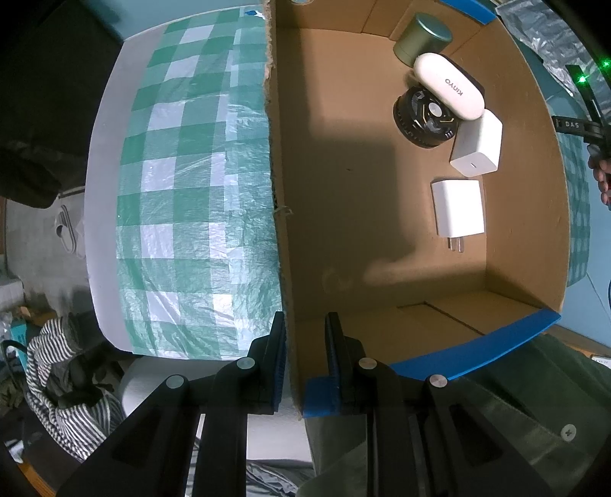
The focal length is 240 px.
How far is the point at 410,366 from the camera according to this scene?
0.102m

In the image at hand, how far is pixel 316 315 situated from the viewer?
0.632ft

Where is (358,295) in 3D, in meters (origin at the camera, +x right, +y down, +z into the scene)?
(0.047, 0.032, 0.194)

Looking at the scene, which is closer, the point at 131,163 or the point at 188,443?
the point at 188,443

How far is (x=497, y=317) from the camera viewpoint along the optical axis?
0.467ft

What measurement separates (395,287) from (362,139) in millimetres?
132

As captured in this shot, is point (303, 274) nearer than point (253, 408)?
No

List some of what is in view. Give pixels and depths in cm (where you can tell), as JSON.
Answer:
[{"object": "green tin", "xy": [422, 36]}, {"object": "white oval case", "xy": [451, 86], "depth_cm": 12.6}, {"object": "open cardboard box", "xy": [278, 190]}, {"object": "black round gadget", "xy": [424, 116], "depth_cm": 15.3}]

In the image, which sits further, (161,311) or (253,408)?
(161,311)

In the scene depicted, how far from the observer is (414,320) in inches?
6.70

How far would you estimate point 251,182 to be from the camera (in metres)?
0.177

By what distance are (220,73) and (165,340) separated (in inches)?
10.14

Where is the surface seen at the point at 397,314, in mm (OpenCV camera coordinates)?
(80, 48, 184)

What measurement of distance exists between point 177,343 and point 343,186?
8.05 inches

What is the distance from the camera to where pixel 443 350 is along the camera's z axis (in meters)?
0.107

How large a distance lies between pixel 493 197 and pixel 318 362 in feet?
0.769

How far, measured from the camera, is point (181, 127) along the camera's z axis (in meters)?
0.164

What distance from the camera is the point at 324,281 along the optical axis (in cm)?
19.0
